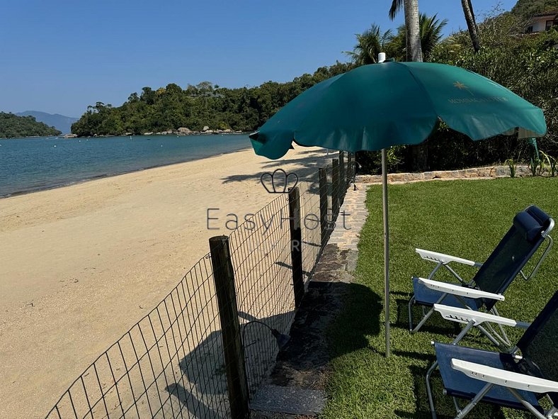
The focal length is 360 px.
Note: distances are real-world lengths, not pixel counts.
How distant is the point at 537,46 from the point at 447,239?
14751mm

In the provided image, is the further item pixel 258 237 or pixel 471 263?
pixel 258 237

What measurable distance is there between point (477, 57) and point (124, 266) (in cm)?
1169

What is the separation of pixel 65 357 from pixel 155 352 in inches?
42.4

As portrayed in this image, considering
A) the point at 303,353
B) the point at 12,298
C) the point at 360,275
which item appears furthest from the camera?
the point at 12,298

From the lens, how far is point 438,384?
2.53m

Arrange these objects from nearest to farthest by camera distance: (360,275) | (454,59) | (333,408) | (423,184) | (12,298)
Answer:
(333,408) → (360,275) → (12,298) → (423,184) → (454,59)

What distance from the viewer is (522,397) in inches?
74.0

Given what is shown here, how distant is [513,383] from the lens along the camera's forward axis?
5.81ft

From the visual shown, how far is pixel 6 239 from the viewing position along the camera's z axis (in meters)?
9.57

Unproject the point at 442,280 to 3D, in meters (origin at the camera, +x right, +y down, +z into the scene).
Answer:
(1.91, 0.83, 4.17)

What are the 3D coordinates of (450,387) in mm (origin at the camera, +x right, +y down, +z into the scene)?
(987, 1022, 2047)

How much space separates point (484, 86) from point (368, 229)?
429 centimetres

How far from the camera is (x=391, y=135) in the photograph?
64.3 inches

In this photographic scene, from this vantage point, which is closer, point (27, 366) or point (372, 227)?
point (27, 366)

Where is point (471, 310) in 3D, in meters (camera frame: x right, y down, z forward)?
(1.46, 0.76, 2.70)

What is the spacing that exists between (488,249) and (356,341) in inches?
114

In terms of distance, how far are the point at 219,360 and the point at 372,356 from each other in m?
1.46

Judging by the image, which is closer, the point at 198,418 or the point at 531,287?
the point at 198,418

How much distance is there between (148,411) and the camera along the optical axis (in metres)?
2.95

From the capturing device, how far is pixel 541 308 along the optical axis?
3.40m

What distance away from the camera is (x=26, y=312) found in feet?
16.8

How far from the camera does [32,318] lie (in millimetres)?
4895
